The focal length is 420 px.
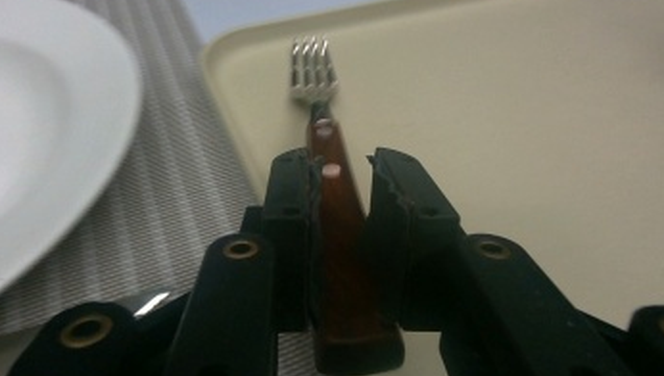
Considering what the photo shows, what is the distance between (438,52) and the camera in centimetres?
25.5

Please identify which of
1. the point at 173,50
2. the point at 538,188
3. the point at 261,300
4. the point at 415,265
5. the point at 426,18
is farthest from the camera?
the point at 426,18

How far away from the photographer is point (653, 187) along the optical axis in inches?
8.02

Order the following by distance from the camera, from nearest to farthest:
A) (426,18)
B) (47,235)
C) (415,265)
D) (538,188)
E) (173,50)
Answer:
(415,265) → (47,235) → (538,188) → (173,50) → (426,18)

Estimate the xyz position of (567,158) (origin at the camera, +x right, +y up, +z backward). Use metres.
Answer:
(0.114, 0.015, -0.209)

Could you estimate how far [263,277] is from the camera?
6.6 centimetres

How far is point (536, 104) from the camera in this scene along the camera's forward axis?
0.233 metres

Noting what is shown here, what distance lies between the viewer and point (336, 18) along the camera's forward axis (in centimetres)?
25.5

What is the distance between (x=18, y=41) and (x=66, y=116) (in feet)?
0.201

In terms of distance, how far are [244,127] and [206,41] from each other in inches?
3.39

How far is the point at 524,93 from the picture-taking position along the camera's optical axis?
23.9cm

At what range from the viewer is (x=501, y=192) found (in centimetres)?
19.1

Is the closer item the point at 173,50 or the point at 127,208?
the point at 127,208

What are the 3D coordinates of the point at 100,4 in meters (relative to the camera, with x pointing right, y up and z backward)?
(-0.154, 0.122, -0.261)

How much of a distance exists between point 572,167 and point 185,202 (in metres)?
0.180

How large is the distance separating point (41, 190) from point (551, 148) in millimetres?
224

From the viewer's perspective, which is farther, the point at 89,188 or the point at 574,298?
the point at 574,298

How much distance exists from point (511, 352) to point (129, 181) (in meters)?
0.164

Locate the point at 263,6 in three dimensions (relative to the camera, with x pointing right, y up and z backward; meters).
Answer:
(-0.047, 0.124, -0.276)

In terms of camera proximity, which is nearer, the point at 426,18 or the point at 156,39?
the point at 156,39

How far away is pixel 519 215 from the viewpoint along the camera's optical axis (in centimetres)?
18.4

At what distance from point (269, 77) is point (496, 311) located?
0.190 meters

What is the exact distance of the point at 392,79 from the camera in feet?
0.767
